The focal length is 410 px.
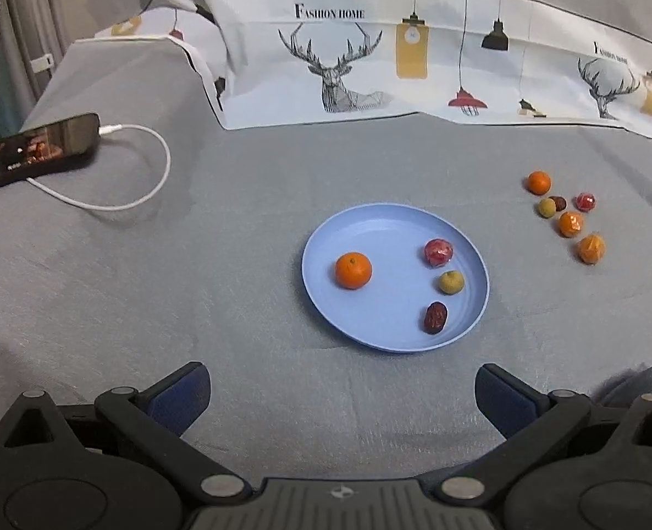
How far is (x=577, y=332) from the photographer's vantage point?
0.39 m

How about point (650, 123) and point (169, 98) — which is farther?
point (650, 123)

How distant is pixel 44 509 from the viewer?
0.04 meters

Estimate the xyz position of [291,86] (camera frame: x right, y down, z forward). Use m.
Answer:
(-0.063, -0.312, 0.667)

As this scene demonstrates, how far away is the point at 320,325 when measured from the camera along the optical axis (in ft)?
1.29

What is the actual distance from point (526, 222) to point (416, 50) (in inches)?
15.62

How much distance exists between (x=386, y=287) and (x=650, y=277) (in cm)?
39.4

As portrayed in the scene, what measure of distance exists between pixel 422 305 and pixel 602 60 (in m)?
0.72

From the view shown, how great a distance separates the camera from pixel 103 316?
0.884 ft

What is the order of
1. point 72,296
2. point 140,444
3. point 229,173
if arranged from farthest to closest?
point 229,173 → point 72,296 → point 140,444

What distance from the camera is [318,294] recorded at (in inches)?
16.13

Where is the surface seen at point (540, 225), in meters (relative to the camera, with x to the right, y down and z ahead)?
(0.292, -0.055, 0.502)

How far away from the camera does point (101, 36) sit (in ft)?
1.83

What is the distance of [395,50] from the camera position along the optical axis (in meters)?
0.68

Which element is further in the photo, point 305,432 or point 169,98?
point 169,98

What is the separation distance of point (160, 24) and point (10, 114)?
430 mm

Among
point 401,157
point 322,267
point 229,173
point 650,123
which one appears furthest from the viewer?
point 650,123

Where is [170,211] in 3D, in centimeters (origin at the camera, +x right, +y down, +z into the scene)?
(-16.2, -5.6, 40.2)

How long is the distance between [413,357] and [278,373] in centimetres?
12.7

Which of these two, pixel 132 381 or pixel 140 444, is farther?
pixel 132 381

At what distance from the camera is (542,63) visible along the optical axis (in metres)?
0.67

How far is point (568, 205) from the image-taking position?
53.2cm

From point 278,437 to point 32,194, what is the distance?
29.5cm
